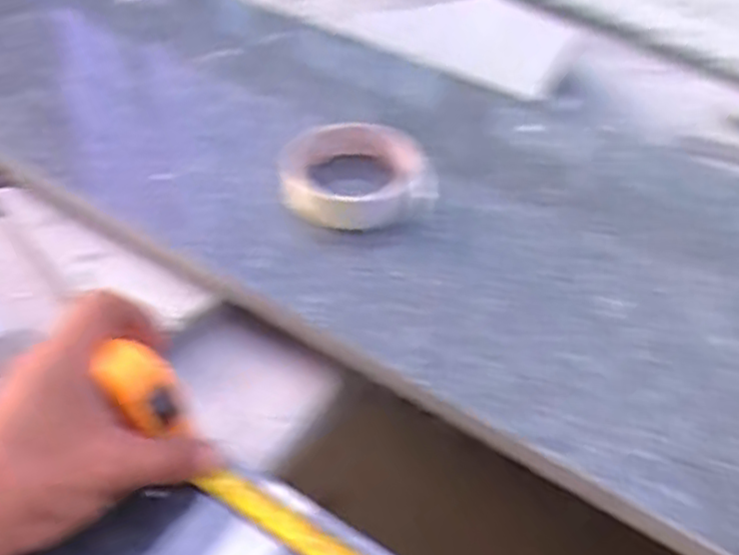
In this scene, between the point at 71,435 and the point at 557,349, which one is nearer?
the point at 71,435

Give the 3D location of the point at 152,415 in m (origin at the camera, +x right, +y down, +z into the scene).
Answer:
(-0.102, 0.065, 0.338)

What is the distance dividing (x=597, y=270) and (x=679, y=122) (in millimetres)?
270

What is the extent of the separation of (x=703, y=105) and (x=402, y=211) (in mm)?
354

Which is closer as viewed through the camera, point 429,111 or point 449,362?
point 449,362

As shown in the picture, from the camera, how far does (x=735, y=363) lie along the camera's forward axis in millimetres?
382

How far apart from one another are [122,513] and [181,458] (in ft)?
0.120

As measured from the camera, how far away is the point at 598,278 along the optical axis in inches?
16.82

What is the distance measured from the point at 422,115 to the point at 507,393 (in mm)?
253

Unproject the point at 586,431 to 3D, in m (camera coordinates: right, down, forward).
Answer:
(0.108, 0.076, 0.356)

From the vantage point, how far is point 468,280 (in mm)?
425

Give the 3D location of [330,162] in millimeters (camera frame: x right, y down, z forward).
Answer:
(-26, -77, 483)

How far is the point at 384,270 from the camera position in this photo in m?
0.428

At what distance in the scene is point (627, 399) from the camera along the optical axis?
368mm

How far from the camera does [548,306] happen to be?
0.414 metres

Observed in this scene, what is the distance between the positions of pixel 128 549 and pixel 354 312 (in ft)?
0.550

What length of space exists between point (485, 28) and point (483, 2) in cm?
6.6

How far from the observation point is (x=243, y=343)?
0.431 m

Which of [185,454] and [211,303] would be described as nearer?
[185,454]

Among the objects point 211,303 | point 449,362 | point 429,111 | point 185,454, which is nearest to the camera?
point 185,454

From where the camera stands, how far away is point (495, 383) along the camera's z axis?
37.6cm

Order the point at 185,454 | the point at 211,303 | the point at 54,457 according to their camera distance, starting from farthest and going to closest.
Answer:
1. the point at 211,303
2. the point at 185,454
3. the point at 54,457

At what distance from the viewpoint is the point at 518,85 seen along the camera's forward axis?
58.6 cm
